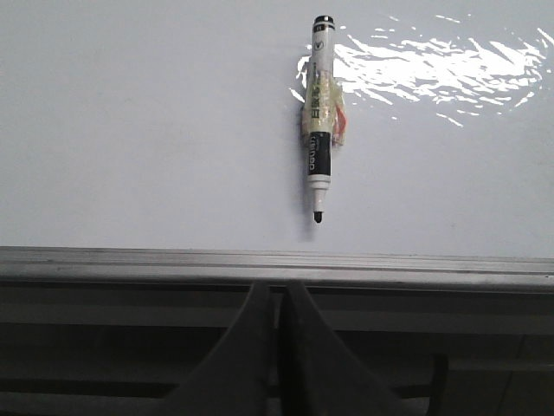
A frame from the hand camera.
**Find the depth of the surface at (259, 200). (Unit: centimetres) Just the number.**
29.2

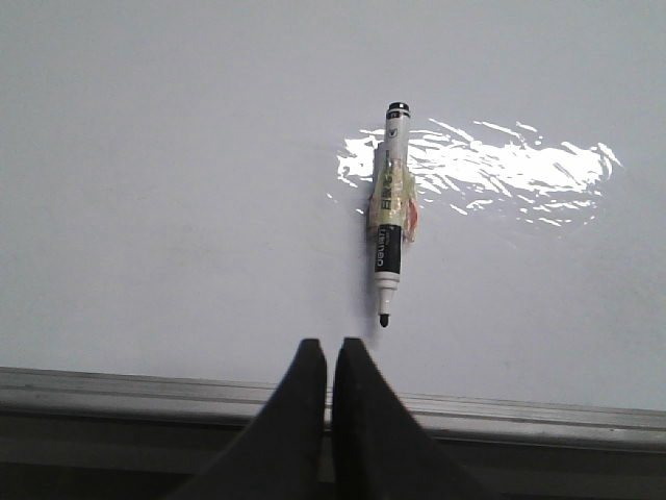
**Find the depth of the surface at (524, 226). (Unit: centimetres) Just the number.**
33.6

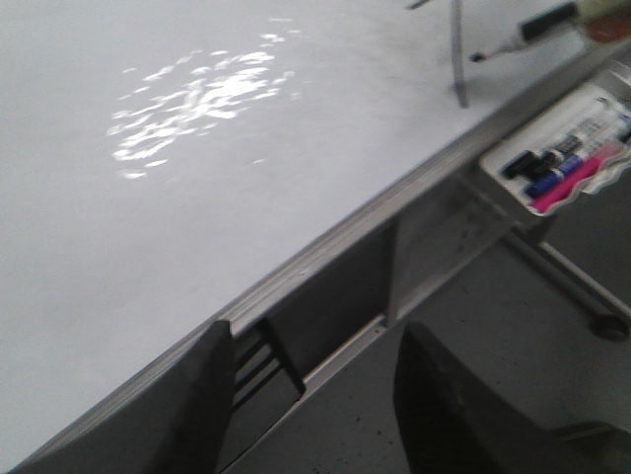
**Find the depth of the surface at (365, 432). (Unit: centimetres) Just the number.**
104.7

